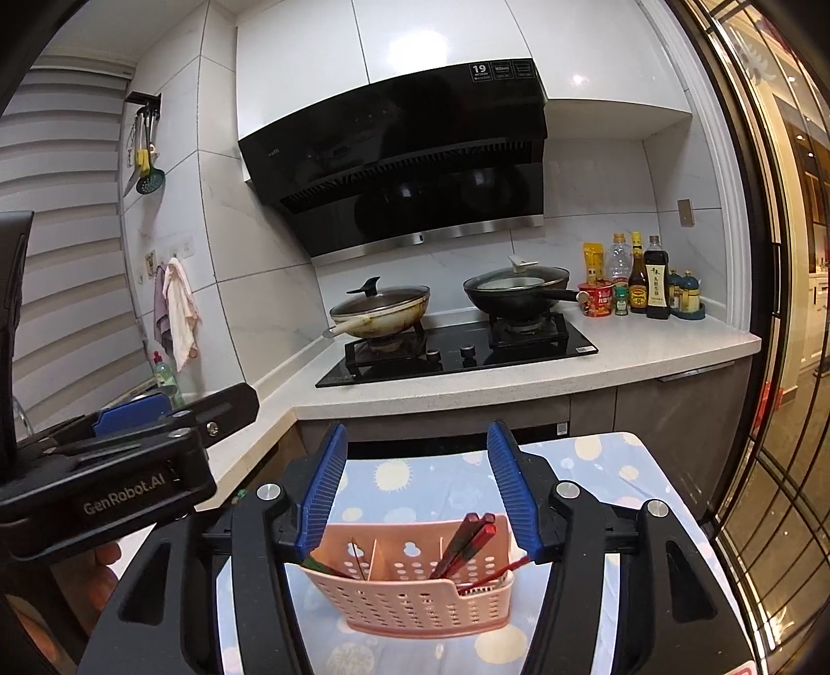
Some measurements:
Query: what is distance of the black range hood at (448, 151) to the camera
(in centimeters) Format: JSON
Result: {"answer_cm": 77.8}
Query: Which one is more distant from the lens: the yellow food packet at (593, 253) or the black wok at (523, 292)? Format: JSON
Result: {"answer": "yellow food packet"}
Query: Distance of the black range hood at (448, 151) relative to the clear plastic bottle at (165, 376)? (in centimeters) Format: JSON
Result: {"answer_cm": 110.4}
